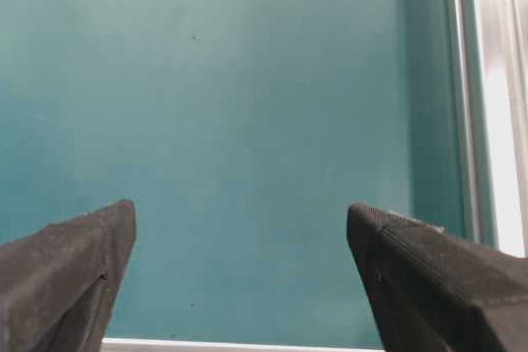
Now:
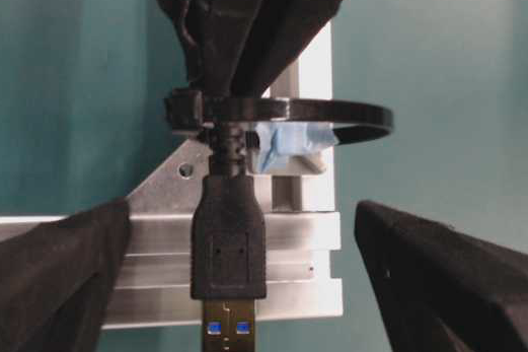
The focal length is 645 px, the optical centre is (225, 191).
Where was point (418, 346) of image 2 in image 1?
on the gripper
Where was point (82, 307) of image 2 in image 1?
on the gripper
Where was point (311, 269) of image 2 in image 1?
out of view
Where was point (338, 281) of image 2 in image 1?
out of view
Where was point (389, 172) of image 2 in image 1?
out of view
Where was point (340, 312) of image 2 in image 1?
out of view
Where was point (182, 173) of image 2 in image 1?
hidden
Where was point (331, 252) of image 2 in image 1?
out of view
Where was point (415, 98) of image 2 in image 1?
out of view
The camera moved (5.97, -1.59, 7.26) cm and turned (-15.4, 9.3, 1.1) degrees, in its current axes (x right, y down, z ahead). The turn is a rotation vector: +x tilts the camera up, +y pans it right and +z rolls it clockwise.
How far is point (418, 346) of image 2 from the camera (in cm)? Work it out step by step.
Match in image 1: it moves with the camera, so can't triangulate
Estimated depth ≈ 13.0 cm
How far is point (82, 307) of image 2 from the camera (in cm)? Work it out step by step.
Match in image 1: it moves with the camera, so can't triangulate
Estimated depth ≈ 13.9 cm
